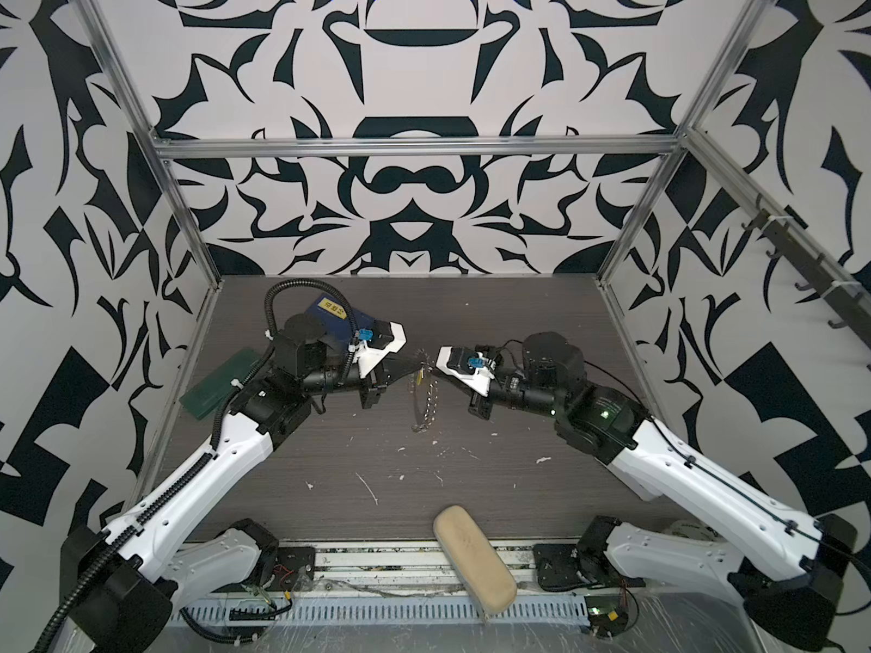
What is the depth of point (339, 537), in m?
0.788
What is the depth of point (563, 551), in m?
0.766
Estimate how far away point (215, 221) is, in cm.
112.5
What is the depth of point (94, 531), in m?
0.404
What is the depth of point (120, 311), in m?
0.862
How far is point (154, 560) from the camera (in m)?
0.410
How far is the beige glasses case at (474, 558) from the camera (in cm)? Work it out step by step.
Endpoints: (456, 570), (492, 547)
True size ≈ 7.6 cm
Size in pixels = √((492 - 456)² + (570 - 547)²) = 43 px
Focal length ≈ 410 px
Depth = focal length · true size / size in pixels = 410 · 7.6 / 43 = 72.5 cm
